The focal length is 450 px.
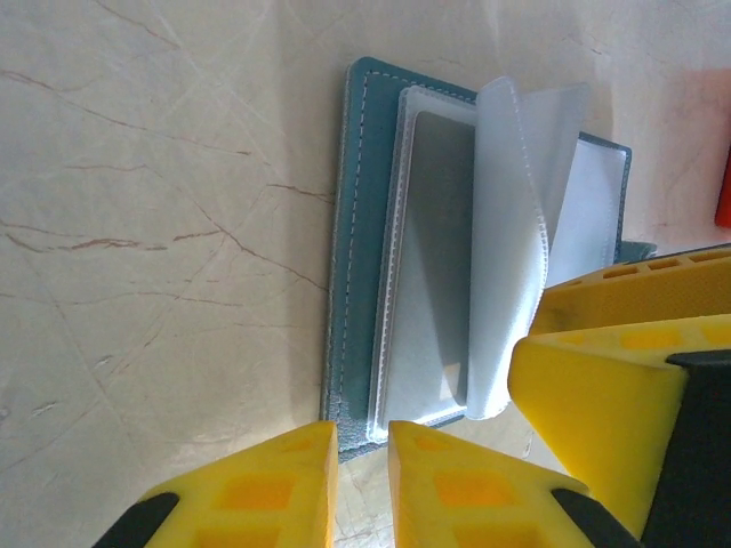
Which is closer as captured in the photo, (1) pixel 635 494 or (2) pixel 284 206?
(1) pixel 635 494

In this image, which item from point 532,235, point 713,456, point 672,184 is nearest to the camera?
point 713,456

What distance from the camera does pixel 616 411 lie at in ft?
0.261

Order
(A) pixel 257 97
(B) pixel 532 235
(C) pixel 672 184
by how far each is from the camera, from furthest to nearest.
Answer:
(C) pixel 672 184 > (B) pixel 532 235 > (A) pixel 257 97

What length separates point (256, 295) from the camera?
0.103 meters

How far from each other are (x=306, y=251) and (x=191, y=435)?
1.92 inches

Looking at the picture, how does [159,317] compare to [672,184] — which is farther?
[672,184]

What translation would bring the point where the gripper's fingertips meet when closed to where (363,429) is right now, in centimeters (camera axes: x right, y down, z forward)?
(0.1, 0.7, 3.0)

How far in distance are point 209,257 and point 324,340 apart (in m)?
0.038

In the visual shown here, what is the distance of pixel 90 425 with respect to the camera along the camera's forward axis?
3.34 inches

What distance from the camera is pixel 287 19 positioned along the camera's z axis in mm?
98

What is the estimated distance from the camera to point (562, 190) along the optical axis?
157mm

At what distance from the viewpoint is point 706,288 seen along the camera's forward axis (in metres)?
0.121

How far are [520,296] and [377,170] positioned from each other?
53 mm

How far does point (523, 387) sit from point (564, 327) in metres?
0.046

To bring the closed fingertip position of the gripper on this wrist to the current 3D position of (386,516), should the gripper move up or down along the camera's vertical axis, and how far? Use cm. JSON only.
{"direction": "down", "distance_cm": 4.2}

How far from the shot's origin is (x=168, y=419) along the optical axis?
9.4cm

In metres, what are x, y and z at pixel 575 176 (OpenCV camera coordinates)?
(0.082, -0.038, 0.169)

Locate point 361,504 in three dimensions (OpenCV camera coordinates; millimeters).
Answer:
(1, 69, 134)

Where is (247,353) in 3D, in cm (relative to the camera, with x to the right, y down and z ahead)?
(-2.6, 1.8, 10.3)

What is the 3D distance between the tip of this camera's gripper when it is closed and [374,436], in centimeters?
3.0

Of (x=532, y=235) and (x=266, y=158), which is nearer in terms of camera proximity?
(x=266, y=158)

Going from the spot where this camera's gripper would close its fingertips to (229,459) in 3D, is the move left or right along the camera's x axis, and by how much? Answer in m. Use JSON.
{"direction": "left", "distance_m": 0.022}

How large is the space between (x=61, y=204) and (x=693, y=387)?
10.9 centimetres

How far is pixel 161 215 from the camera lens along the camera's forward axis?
0.088 m

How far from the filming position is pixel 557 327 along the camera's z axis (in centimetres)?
13.9

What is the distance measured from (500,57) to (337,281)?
0.094m
